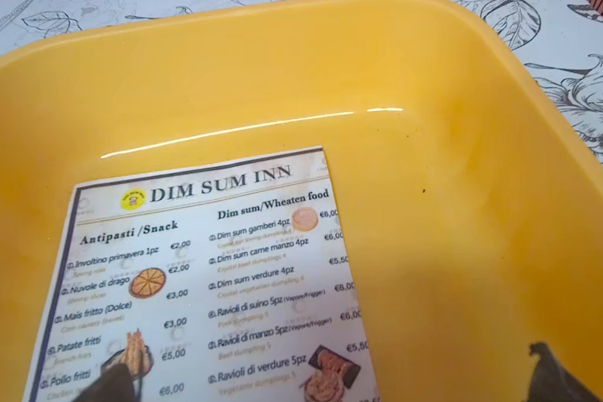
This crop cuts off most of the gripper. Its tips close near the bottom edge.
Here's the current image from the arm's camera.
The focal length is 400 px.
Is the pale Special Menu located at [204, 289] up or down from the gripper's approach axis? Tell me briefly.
It's down.
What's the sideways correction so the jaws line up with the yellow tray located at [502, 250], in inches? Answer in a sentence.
The arm's lateral step to align the jaws with the yellow tray located at [502, 250] is 3.1 inches right.
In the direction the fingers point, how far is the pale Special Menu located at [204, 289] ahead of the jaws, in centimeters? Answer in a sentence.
Depth-wise, along the approach, the pale Special Menu located at [204, 289] lies in front of the fingers by 7.8 centimeters.
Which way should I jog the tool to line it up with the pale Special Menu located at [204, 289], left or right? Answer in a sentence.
The pale Special Menu located at [204, 289] is positioned to the gripper's left.
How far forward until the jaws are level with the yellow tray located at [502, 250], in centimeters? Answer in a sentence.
Ignoring sideways offset, the yellow tray located at [502, 250] is ahead of the fingertips along the tool axis by 8.4 centimeters.
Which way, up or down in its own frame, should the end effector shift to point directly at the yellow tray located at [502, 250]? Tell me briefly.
The gripper should go down.
